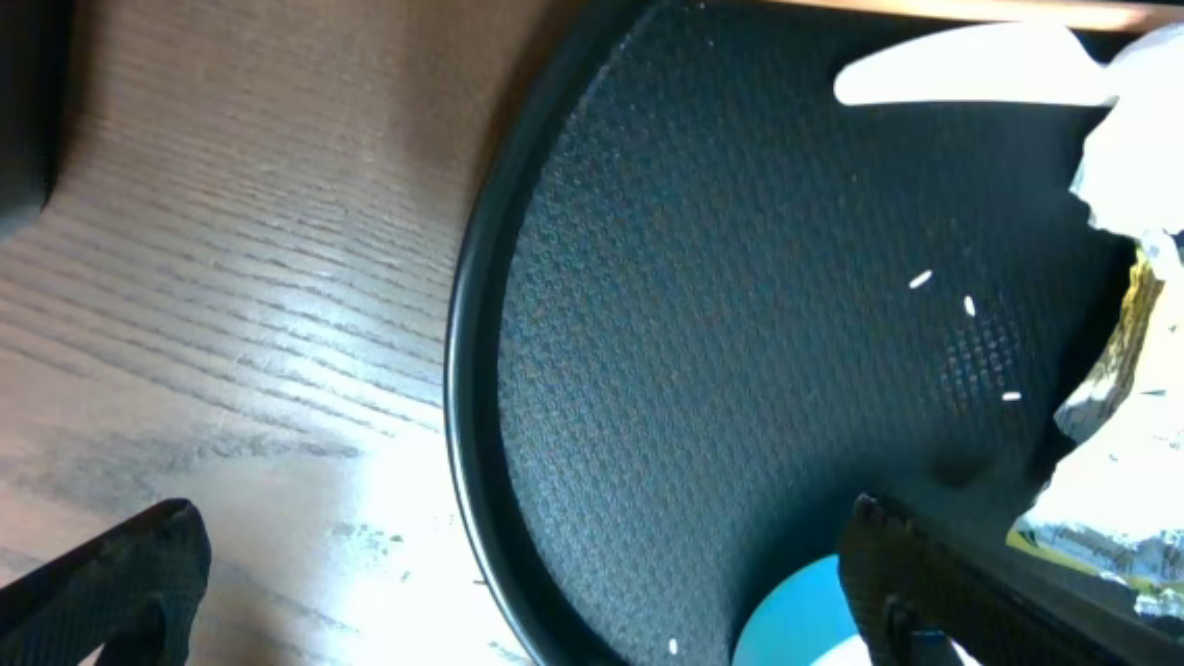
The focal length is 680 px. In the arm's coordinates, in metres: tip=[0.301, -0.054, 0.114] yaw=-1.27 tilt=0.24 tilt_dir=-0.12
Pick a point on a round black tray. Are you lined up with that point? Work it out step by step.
Round black tray: pixel (712, 376)
Going straight down, the gripper lands at: (486, 316)
Gap right in the picture ≈ 0.075 m
Gap up in the picture ≈ -0.024 m
Picture right, in the arm's axes = (cos(yaw), sin(yaw)) = (cos(-1.27), sin(-1.27)) = (0.296, -0.955)
Picture up, in the arm's axes = (-sin(yaw), cos(yaw)) = (0.955, 0.296)
Move = gap right * picture right + gap up * picture up = 0.075 * (0.296, -0.955) + (-0.024) * (0.955, 0.296) = (-0.001, -0.079) m
New position = tip + move = (0.301, -0.054) + (-0.001, -0.079) = (0.300, -0.133) m
Length of the move = sqrt((-0.001)^2 + (-0.079)^2) = 0.079 m
Lined up (within 0.02 m)? 0.079 >= 0.02, so no
